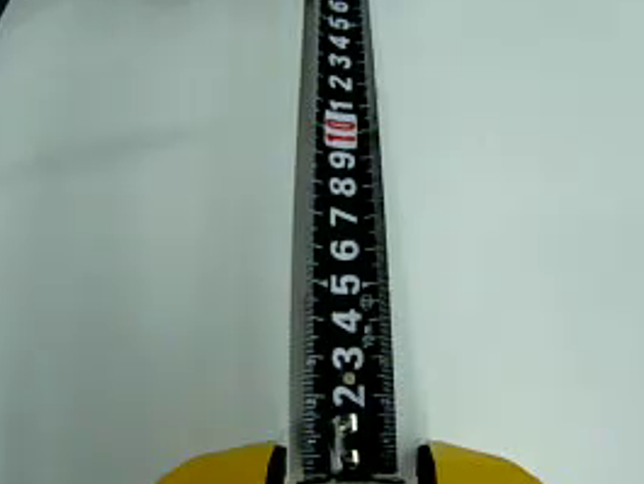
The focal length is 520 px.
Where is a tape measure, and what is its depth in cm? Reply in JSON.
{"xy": [348, 436], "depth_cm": 11.5}
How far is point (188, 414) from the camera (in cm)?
13.1
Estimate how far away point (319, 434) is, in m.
0.115
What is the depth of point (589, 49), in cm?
19.3
